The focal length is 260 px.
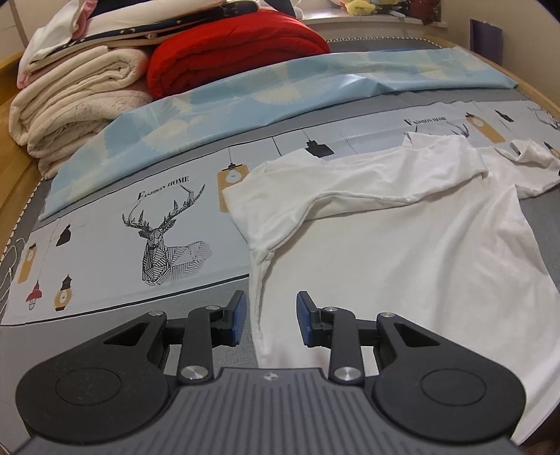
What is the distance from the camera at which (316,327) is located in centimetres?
9.9

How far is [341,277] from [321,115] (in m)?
0.427

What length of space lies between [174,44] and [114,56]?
19.8 centimetres

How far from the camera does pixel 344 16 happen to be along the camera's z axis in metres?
0.929

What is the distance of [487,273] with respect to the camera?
0.257 metres

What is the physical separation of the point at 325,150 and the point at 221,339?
45.4 centimetres

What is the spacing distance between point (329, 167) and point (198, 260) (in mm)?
271

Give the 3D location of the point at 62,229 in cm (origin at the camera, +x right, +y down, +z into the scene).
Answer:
(-54.7, -1.2, 51.9)

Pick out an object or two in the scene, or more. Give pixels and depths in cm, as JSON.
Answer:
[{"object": "red quilt", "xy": [238, 49], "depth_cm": 60.3}, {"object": "printed deer sheet", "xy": [158, 228], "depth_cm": 44.0}, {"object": "light blue sheet", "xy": [245, 95], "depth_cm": 66.2}, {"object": "white long-sleeved shirt", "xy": [403, 245], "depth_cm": 31.4}]

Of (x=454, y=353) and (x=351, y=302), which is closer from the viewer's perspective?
(x=454, y=353)

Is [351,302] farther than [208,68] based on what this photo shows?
No

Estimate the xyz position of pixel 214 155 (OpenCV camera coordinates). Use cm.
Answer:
(-12.8, -17.4, 54.4)

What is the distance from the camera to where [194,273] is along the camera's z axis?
1.197ft

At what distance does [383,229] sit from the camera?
342 mm

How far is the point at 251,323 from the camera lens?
30.0cm

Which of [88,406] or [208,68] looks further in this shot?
[208,68]

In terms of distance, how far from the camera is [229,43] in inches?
22.88

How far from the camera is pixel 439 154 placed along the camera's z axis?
1.320ft
